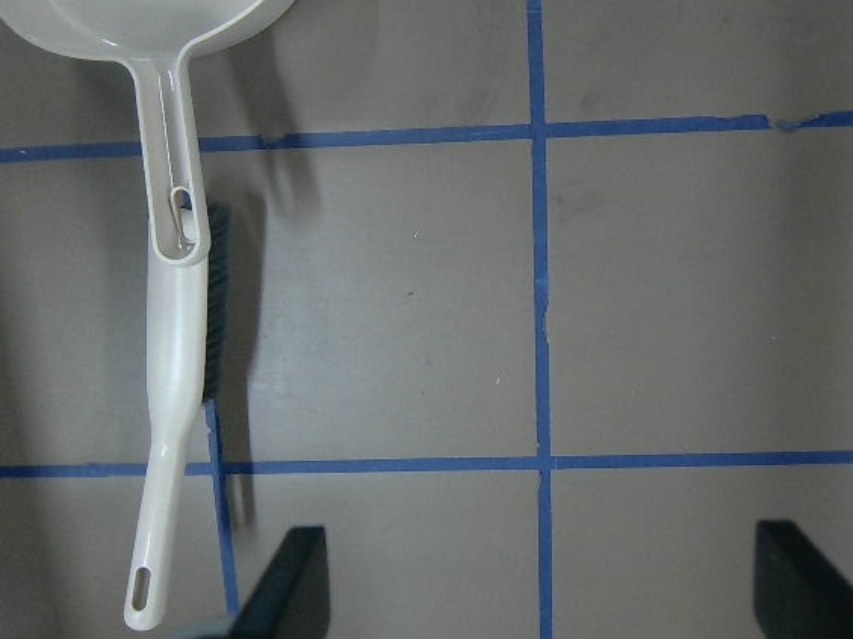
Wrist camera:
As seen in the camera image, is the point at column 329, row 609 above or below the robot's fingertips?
Below.
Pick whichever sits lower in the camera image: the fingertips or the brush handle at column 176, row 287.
The fingertips.
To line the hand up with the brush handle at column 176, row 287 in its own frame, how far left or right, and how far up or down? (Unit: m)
Left: 0.211 m; up: 0.029 m.
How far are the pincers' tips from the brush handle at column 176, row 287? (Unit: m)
About 0.355 m.
